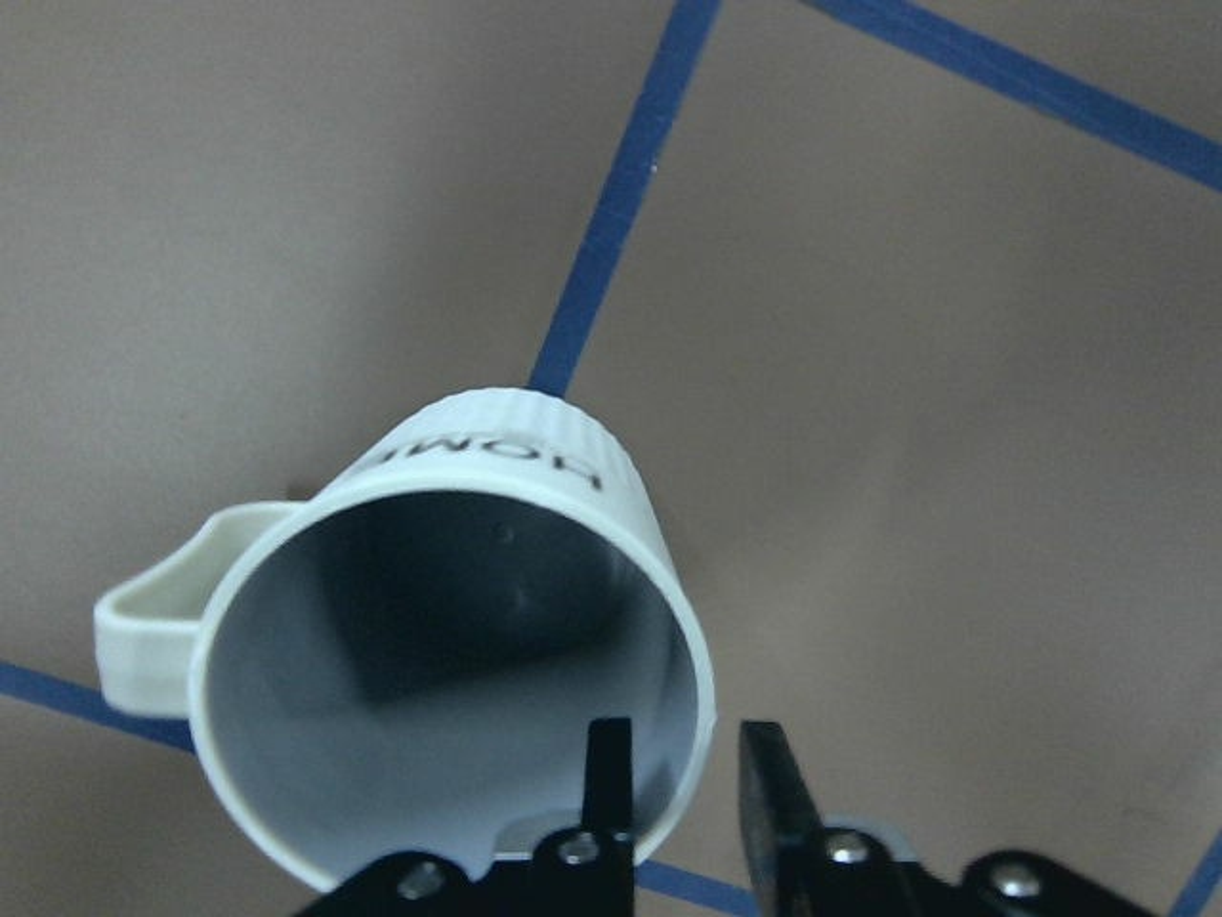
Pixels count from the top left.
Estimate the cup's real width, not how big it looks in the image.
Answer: 8.3 centimetres
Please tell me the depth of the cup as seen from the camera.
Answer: 18.6 centimetres
